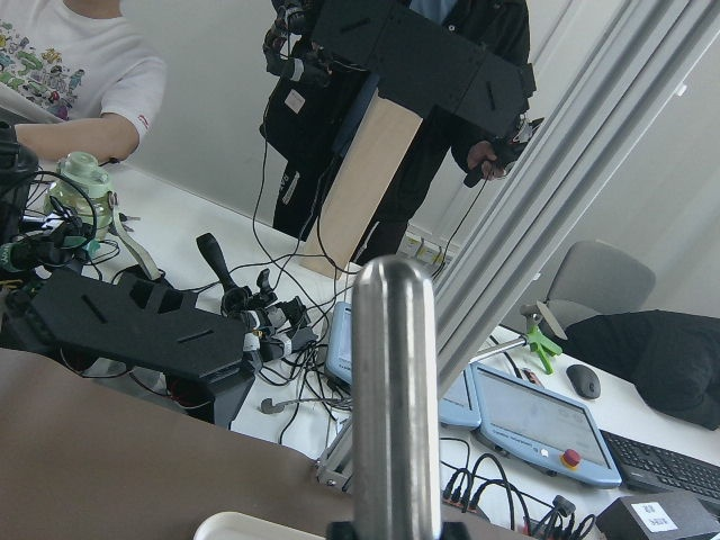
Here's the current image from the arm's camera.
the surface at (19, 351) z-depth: 534 millimetres.
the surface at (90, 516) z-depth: 447 millimetres.
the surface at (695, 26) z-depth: 349 millimetres.
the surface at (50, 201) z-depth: 783 millimetres.
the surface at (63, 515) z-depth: 437 millimetres.
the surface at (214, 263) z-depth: 887 millimetres.
